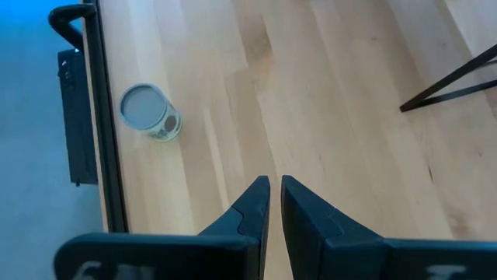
Looking at the image, is the white-topped can situated on the gripper's left or right?
Answer: The white-topped can is positioned to the gripper's left.
Measured only along the gripper's pointing direction, how far away from the fingertips is the white-topped can?
Answer: The gripper's remaining advance to be level with the white-topped can is 23.7 centimeters.
